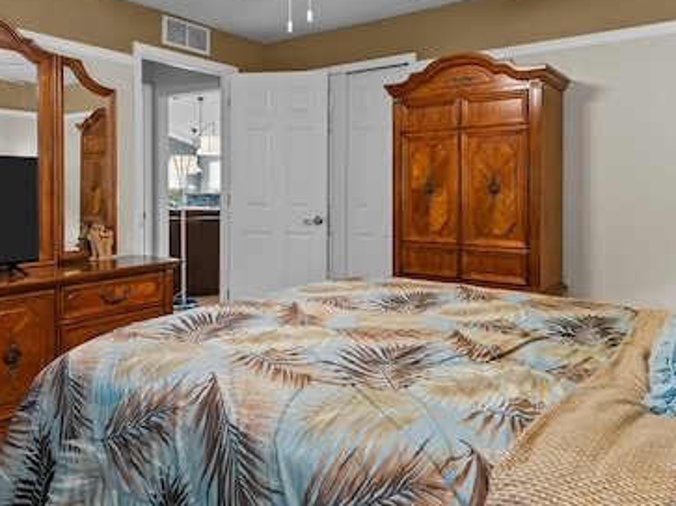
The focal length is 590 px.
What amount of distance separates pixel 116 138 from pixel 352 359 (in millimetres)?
2936

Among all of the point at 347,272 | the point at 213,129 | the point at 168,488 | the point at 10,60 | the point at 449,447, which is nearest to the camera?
the point at 449,447

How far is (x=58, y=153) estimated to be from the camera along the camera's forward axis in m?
3.47

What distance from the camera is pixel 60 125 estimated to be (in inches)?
137

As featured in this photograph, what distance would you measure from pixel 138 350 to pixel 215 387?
0.37 metres

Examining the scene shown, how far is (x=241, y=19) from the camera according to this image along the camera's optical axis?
435 cm

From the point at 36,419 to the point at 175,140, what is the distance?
23.8 ft

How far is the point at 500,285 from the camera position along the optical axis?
348cm

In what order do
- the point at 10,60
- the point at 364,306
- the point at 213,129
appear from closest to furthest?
the point at 364,306
the point at 10,60
the point at 213,129

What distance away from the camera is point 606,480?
941 mm

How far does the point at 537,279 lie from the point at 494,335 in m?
1.72

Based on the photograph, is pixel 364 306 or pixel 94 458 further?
pixel 364 306

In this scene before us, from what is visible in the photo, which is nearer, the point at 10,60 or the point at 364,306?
the point at 364,306

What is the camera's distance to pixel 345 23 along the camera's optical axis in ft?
14.8

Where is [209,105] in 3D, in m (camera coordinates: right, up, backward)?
(-1.85, 2.15, -8.45)

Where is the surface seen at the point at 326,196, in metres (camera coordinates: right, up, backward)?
(-0.08, 0.46, -4.67)

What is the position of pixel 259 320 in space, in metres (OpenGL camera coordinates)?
(-0.26, -0.22, -1.99)

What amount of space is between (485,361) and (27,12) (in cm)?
335

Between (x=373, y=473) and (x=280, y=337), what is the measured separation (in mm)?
733

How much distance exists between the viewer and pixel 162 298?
3617 mm

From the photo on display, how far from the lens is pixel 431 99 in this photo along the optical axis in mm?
3629

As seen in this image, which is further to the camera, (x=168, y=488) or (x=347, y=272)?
(x=347, y=272)

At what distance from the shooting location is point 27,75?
132 inches
